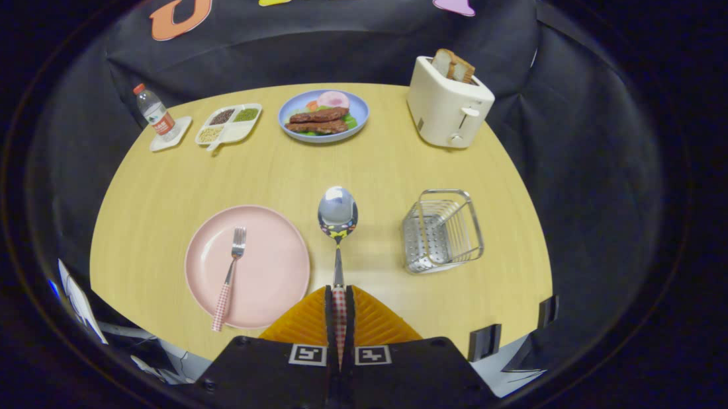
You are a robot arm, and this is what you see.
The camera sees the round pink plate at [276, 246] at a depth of 0.29m.
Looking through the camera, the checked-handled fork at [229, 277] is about 0.24m away.
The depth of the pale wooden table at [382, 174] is 0.39m.
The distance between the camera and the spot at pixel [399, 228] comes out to 0.34m.
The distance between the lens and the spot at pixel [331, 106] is 0.45m.
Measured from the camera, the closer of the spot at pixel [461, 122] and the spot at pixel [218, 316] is the spot at pixel [218, 316].
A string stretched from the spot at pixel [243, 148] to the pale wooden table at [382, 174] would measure 0.29m.
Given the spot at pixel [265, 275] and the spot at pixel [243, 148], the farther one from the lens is the spot at pixel [243, 148].
